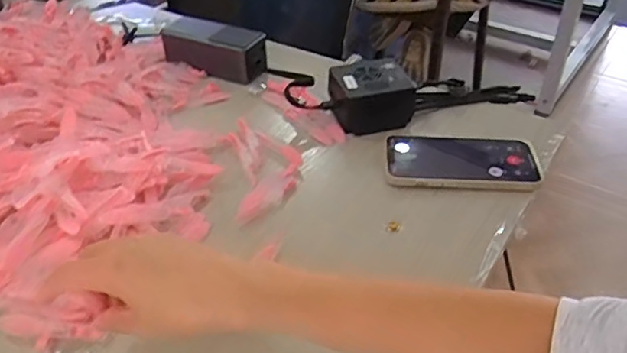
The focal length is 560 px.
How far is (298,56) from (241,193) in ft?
0.946

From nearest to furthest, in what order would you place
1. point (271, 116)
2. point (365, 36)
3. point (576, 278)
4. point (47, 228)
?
1. point (47, 228)
2. point (271, 116)
3. point (576, 278)
4. point (365, 36)

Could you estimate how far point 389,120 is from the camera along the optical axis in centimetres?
60.0

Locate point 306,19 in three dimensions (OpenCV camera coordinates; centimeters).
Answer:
(-2.7, -57.8, 207.7)

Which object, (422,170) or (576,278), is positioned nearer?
(422,170)

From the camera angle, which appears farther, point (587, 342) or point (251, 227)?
point (251, 227)

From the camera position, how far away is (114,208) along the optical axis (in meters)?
0.463

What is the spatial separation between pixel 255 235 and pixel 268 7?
185.6cm

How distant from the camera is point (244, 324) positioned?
32.2 centimetres

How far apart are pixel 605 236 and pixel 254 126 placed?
1.308 metres

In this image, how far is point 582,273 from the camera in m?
1.535

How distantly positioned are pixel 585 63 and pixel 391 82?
6.884ft

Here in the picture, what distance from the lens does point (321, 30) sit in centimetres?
205.7

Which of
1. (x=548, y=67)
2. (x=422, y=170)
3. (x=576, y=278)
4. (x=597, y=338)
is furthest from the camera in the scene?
(x=548, y=67)

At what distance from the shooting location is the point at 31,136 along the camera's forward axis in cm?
57.4

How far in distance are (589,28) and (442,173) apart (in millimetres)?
2432

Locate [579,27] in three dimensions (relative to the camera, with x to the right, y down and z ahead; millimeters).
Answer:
(1216, -678, 2575)

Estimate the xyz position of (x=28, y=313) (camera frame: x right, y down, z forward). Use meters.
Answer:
(-0.206, 0.099, 0.408)

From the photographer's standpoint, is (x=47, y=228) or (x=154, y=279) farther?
(x=47, y=228)

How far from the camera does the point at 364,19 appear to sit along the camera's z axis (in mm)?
1933

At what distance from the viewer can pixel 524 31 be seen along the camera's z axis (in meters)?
2.420

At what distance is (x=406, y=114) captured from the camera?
0.603 meters

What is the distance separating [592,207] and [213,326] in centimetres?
151.5
